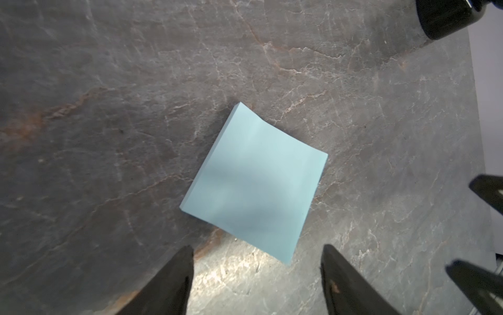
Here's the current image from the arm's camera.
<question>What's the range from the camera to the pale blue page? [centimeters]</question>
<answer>12.7 cm</answer>
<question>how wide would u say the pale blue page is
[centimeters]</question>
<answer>8.4 cm</answer>
